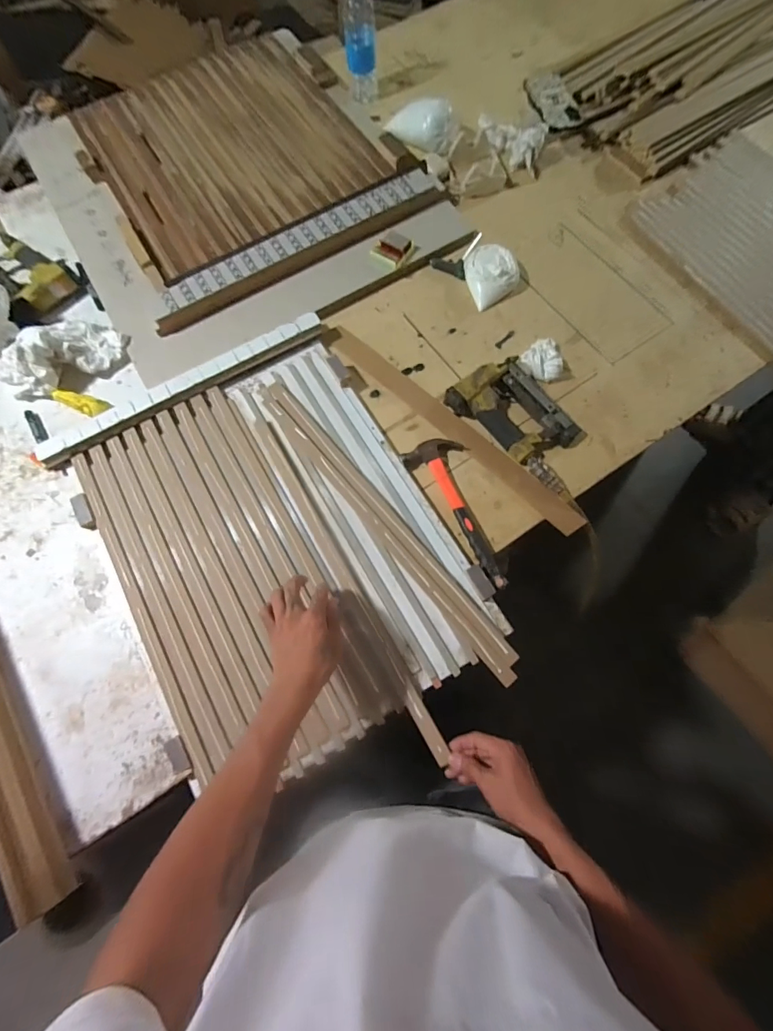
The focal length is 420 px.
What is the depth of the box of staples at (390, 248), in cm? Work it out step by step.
Opposite edges: (379, 237), (407, 260)
Physical size: about 6.7 cm
Size in pixels = sqrt((407 - 379)^2 + (260 - 237)^2) = 36 px
Distance = focal length * physical size / size in pixels = 420 * 6.7 / 36 = 78.2 cm
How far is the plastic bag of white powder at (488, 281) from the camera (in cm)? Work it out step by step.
Opposite edges: (477, 246), (504, 300)
Physical size: about 11.4 cm
Size in pixels = sqrt((504 - 477)^2 + (300 - 246)^2) = 60 px
Distance = focal length * physical size / size in pixels = 420 * 11.4 / 60 = 79.8 cm
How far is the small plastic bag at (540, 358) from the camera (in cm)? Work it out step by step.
Opposite edges: (531, 344), (562, 378)
Physical size: about 8.1 cm
Size in pixels = sqrt((562 - 531)^2 + (378 - 344)^2) = 46 px
Distance = focal length * physical size / size in pixels = 420 * 8.1 / 46 = 74.0 cm
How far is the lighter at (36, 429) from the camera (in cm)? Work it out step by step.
Opposite edges: (28, 409), (43, 442)
Physical size: about 6.2 cm
Size in pixels = sqrt((43 - 28)^2 + (442 - 409)^2) = 36 px
Distance = focal length * physical size / size in pixels = 420 * 6.2 / 36 = 72.3 cm
